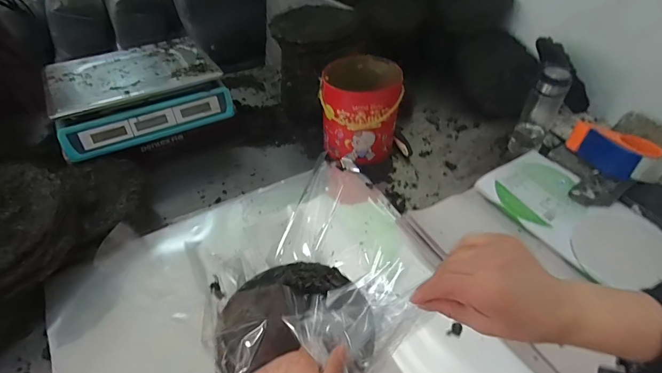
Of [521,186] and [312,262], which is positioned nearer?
[312,262]

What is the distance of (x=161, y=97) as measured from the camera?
2.507 ft

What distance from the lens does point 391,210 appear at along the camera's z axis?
72.9 cm

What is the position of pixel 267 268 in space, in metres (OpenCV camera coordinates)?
(-0.085, 0.110, 0.506)

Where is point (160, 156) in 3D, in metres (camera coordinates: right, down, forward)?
(-0.378, -0.067, 0.842)

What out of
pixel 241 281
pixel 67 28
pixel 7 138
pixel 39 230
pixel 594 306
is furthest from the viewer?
pixel 67 28

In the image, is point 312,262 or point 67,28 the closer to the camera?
point 312,262

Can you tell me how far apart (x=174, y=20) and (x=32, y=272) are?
1.312 meters

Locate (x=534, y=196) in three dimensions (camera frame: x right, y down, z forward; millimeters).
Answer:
(396, 19, 738)

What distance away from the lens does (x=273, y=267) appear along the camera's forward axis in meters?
0.509

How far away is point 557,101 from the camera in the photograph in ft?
2.631

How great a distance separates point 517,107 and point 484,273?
78.5cm

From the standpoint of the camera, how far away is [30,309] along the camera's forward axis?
22.11 inches

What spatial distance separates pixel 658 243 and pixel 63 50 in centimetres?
194.9

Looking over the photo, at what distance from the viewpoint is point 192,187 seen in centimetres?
80.1

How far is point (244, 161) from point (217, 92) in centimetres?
15.9

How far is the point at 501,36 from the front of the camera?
1.055m

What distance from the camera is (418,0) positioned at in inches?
42.17

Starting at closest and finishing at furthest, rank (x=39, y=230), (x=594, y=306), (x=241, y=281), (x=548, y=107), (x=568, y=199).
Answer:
(x=594, y=306)
(x=241, y=281)
(x=39, y=230)
(x=568, y=199)
(x=548, y=107)

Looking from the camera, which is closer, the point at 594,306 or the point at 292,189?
the point at 594,306

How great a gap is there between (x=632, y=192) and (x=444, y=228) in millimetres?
373

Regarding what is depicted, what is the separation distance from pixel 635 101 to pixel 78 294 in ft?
4.098

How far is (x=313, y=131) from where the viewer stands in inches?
36.18
